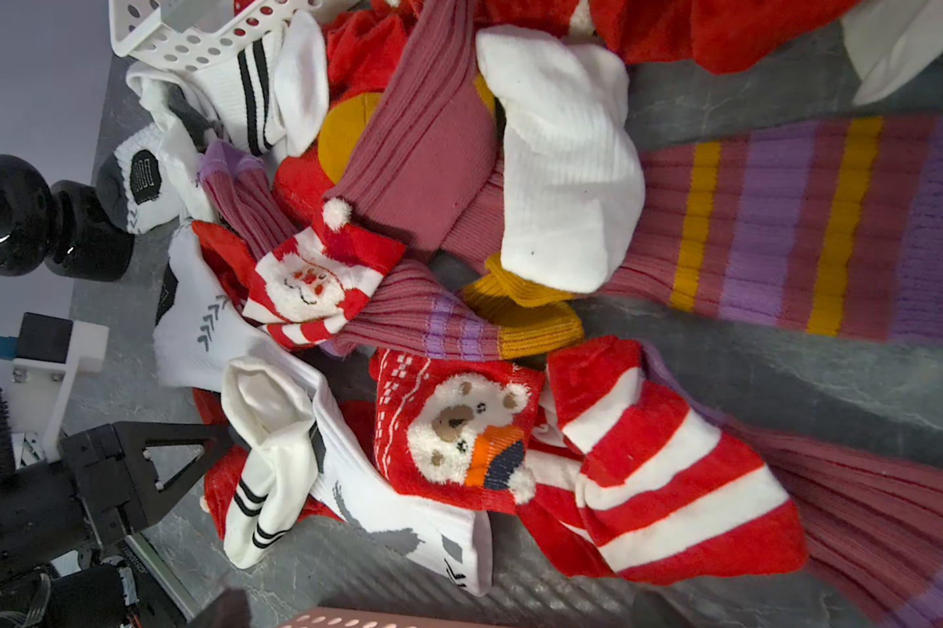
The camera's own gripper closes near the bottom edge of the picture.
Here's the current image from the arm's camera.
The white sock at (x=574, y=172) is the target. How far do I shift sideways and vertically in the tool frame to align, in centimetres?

right: 6.2 and up: 7.2

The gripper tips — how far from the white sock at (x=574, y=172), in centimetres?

18.2

